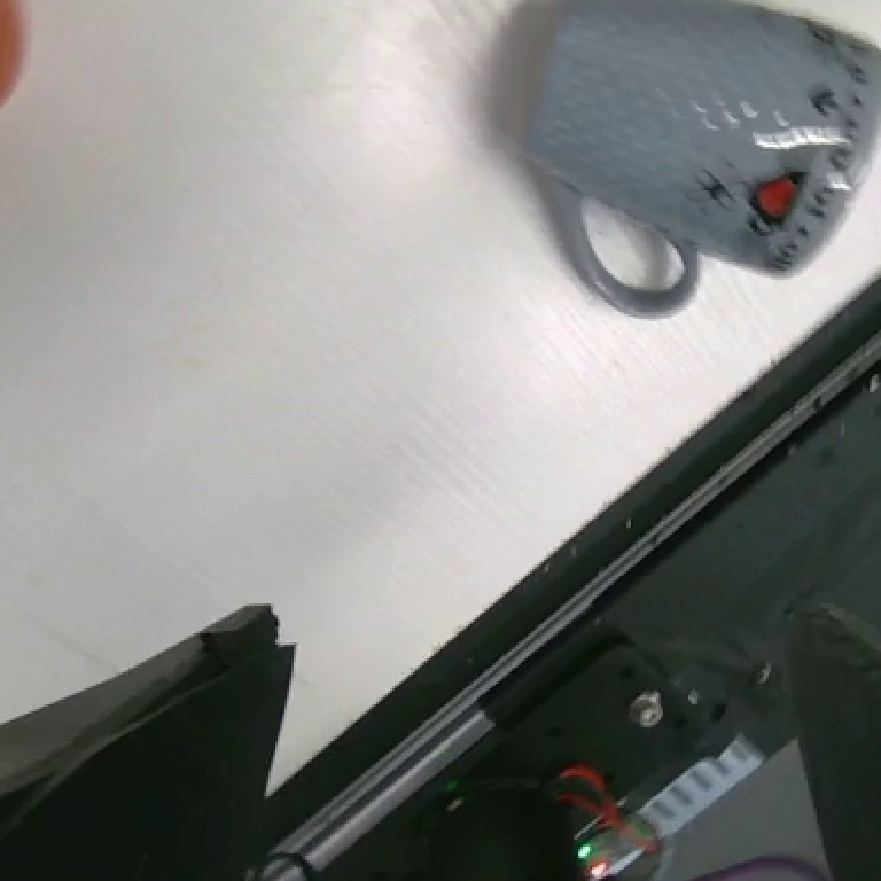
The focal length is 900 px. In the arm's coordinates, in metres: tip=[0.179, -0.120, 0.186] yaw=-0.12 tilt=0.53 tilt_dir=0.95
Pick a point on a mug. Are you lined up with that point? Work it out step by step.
Mug: pixel (712, 118)
Spot straight below the gripper: (406, 363)
Gap right in the picture ≈ 0.076 m
Gap up in the picture ≈ 0.075 m
Picture right, in the arm's axes = (cos(yaw), sin(yaw)) = (cos(-0.12), sin(-0.12)) = (0.993, -0.120)
Picture up, in the arm's axes = (-sin(yaw), cos(yaw)) = (0.120, 0.993)
Move = gap right × picture right + gap up × picture up = 0.076 × (0.993, -0.120) + 0.075 × (0.120, 0.993) = (0.084, 0.065) m
Goal = tip + move = (0.179, -0.120) + (0.084, 0.065) = (0.263, -0.055) m
Length of the move = √(0.084² + 0.065²) = 0.106 m
Lined up (within 0.02 m)? 0.106 ≥ 0.02, so no
